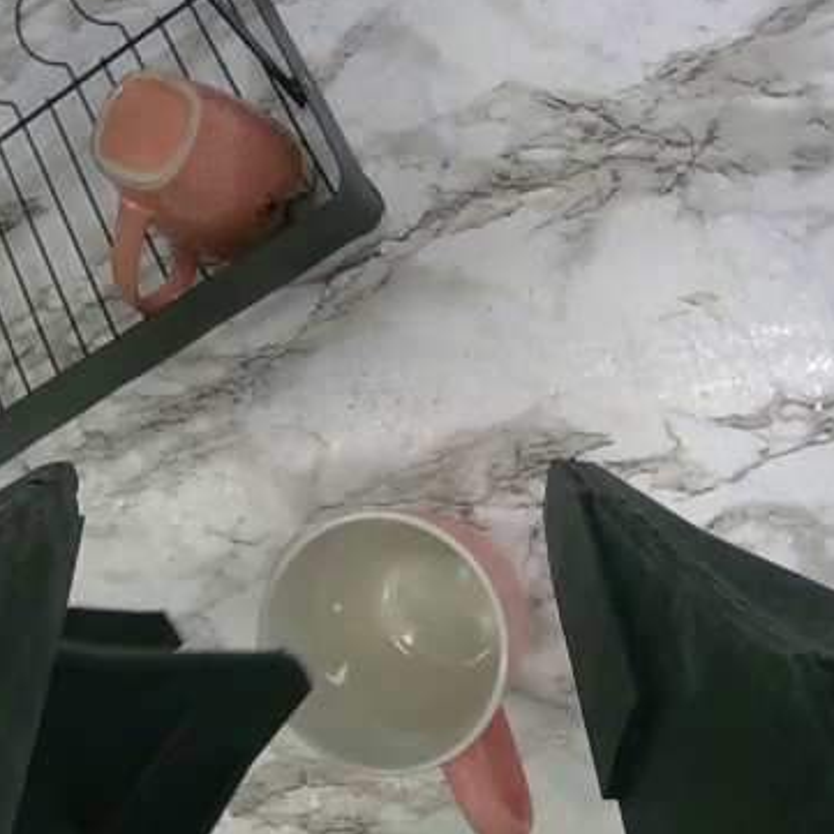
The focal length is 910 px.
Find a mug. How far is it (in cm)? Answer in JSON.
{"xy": [197, 162], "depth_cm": 32.7}
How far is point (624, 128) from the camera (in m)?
0.387
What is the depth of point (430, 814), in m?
0.373
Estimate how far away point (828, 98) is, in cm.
36.2
